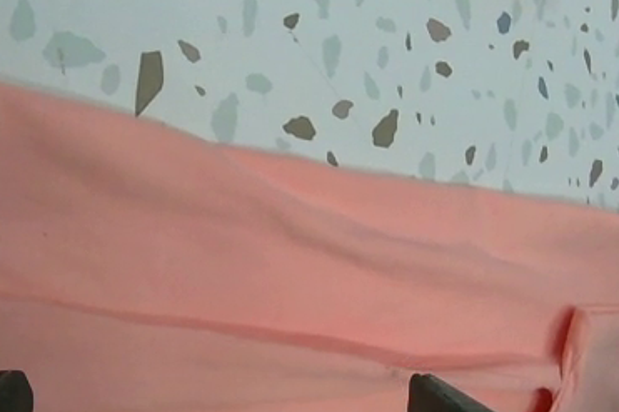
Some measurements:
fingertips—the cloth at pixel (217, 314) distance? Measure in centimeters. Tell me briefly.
The gap from the gripper tips to the cloth at pixel (217, 314) is around 12.9 cm.
